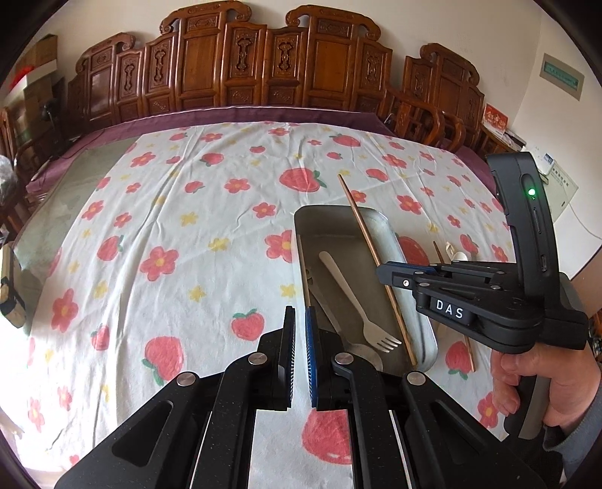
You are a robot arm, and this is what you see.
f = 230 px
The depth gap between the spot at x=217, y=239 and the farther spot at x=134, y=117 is 62 centimeters.
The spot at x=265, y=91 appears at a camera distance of 98 centimeters.
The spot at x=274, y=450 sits 16 centimeters from the camera.
